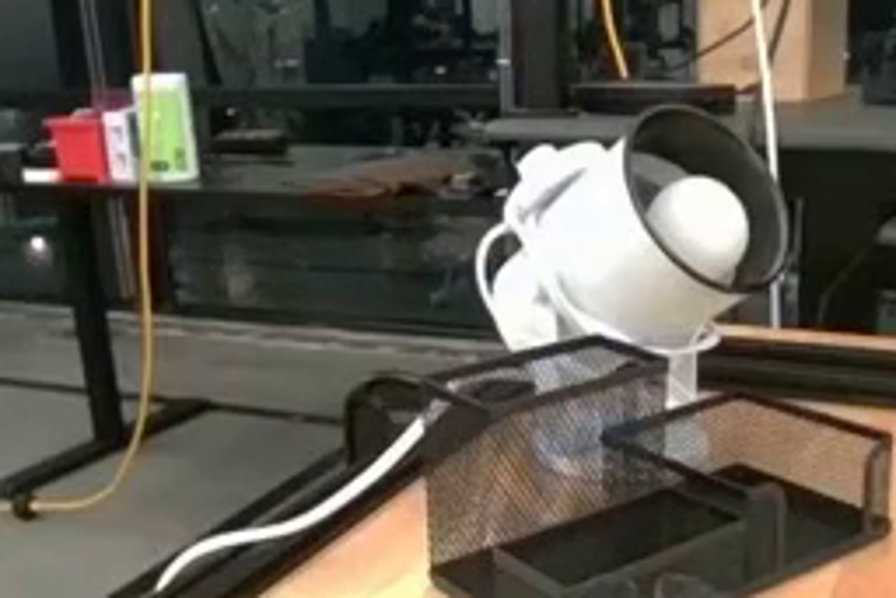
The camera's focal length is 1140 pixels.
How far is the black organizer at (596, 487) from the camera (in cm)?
56.9
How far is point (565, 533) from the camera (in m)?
0.54
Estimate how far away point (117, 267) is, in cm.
335.3
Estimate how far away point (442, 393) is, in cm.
50.2
